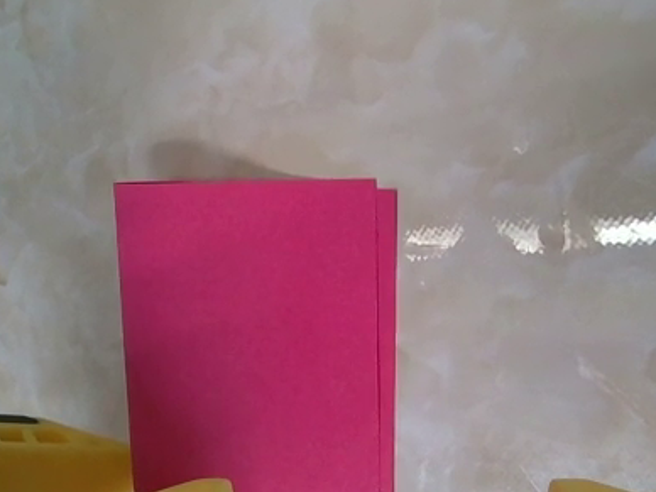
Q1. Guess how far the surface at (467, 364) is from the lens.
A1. 14.2 cm

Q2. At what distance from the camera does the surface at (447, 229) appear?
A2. 14.3 cm

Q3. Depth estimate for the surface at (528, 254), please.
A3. 13.1 cm

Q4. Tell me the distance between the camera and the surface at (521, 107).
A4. 12.9 cm

